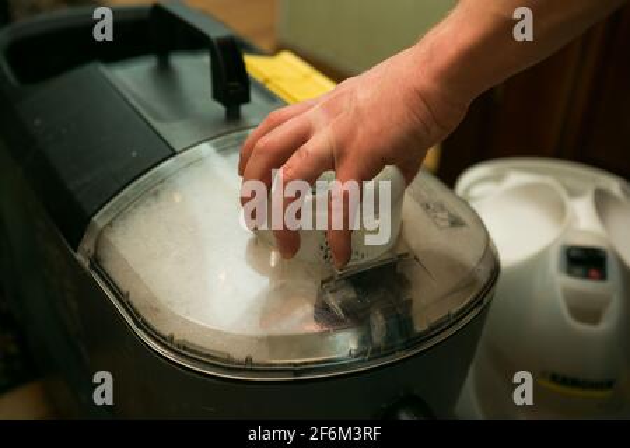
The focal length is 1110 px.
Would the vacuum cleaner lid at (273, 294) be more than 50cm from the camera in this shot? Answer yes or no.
yes
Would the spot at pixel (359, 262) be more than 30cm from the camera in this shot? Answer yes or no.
yes
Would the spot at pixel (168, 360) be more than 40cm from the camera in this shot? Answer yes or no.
yes
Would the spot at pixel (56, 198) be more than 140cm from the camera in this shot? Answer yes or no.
no
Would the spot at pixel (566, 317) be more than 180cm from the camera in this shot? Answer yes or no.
no
